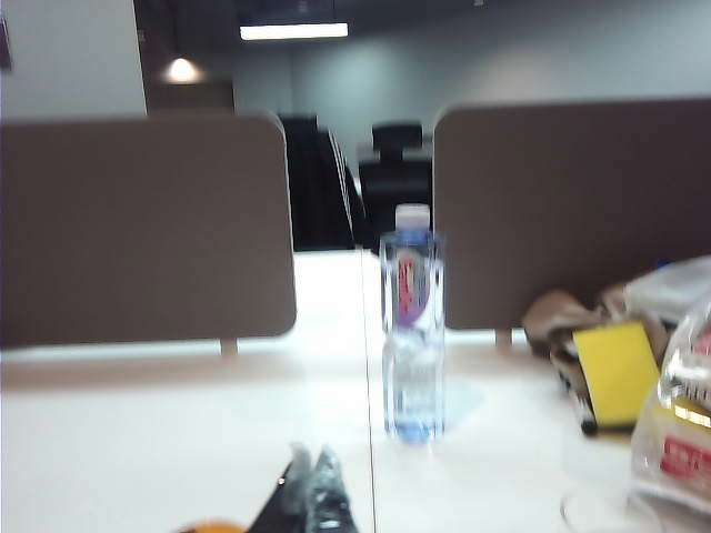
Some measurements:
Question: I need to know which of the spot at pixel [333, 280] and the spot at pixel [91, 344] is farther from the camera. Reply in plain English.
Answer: Of the spot at pixel [333, 280] and the spot at pixel [91, 344], the one farther from the camera is the spot at pixel [333, 280].

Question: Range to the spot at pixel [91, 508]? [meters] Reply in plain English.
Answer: The spot at pixel [91, 508] lies at roughly 0.418 m from the camera.

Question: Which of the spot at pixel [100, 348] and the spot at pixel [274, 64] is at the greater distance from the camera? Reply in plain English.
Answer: For the spot at pixel [100, 348] versus the spot at pixel [274, 64], the deeper object is the spot at pixel [274, 64].

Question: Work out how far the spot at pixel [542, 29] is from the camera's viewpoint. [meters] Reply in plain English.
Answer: The camera's distance to the spot at pixel [542, 29] comes out to 4.427 m.

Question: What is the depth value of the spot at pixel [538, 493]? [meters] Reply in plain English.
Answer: Measured from the camera, the spot at pixel [538, 493] is 0.419 m away.

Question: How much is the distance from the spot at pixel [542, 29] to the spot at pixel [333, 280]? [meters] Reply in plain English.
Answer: The vector from the spot at pixel [542, 29] to the spot at pixel [333, 280] has a length of 4.242 m.

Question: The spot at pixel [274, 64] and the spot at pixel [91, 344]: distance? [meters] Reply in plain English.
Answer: The spot at pixel [274, 64] and the spot at pixel [91, 344] are 4.661 m apart.

